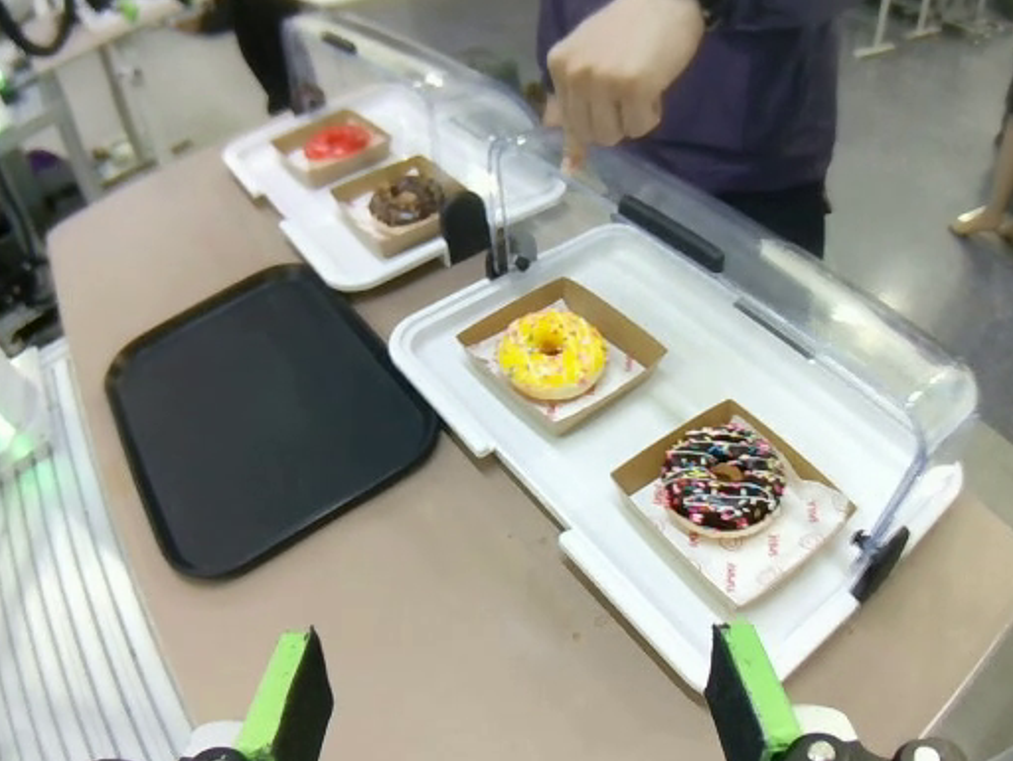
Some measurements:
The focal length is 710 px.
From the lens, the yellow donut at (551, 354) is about 62.8 centimeters away.
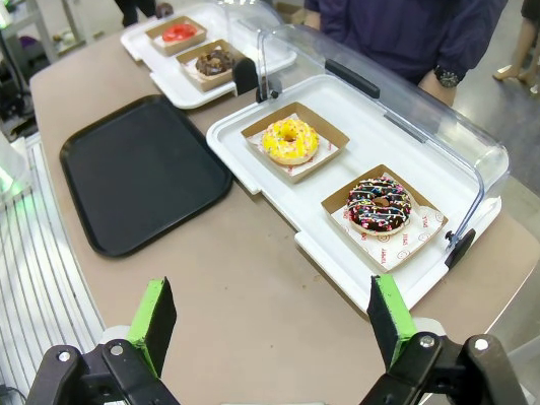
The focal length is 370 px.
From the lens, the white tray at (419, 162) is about 60.8 centimeters away.
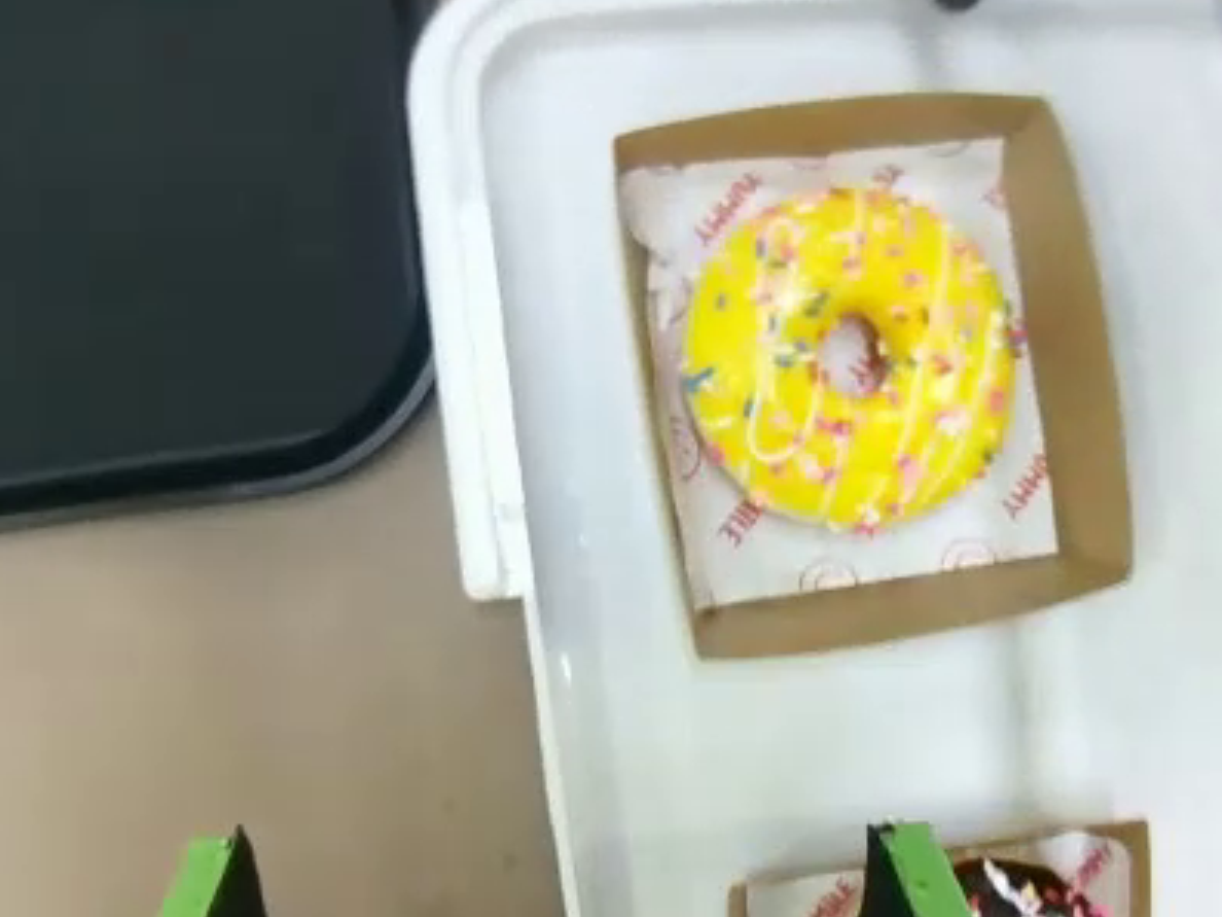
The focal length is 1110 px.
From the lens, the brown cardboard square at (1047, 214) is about 30.5 centimeters away.
